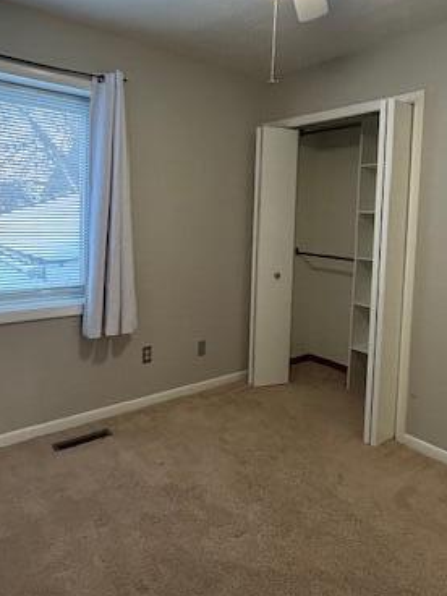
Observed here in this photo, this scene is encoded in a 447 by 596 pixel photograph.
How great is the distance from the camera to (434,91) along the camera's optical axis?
2587mm

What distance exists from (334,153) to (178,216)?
1.65m

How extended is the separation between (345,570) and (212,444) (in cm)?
103

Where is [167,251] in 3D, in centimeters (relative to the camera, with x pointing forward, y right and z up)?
(321, -40, 34)

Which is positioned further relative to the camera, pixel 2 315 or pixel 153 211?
pixel 153 211

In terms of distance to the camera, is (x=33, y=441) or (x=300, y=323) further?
(x=300, y=323)

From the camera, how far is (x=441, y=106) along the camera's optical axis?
257 centimetres

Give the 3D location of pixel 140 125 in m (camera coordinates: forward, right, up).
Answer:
(2.88, -0.55, 1.14)

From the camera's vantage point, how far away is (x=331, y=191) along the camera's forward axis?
13.3 ft

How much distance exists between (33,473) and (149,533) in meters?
0.76

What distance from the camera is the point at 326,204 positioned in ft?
13.4

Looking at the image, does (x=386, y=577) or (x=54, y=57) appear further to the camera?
(x=54, y=57)

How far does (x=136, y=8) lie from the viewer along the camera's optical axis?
2317 mm

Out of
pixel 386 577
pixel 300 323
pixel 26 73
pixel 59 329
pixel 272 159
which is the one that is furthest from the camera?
pixel 300 323

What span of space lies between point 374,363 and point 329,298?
141 cm

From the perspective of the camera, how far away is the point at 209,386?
3648 millimetres

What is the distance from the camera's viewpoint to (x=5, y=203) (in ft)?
8.17

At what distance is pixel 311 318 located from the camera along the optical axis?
4.37 m

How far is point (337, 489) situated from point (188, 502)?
0.74m

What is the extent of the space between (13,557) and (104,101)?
2290 mm

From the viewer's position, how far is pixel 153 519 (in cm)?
217

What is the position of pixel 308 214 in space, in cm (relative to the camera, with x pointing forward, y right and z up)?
(421, 76, 79)

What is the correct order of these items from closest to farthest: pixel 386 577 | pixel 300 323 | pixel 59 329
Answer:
pixel 386 577
pixel 59 329
pixel 300 323
